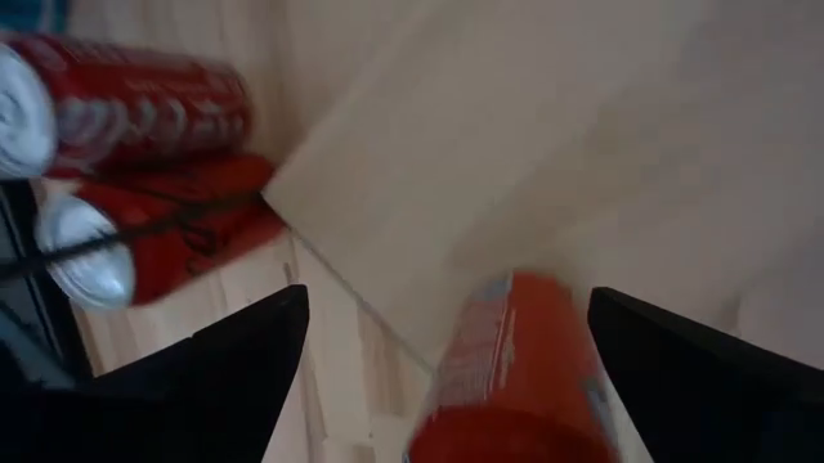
I need to move sideways to line up with the can at (516, 373), and the move is 21 mm right.
The up/down offset of the can at (516, 373) from the tool axis, in the gripper's own frame, is 28 mm down.
The can at (516, 373) has a depth from the camera of 127 mm.
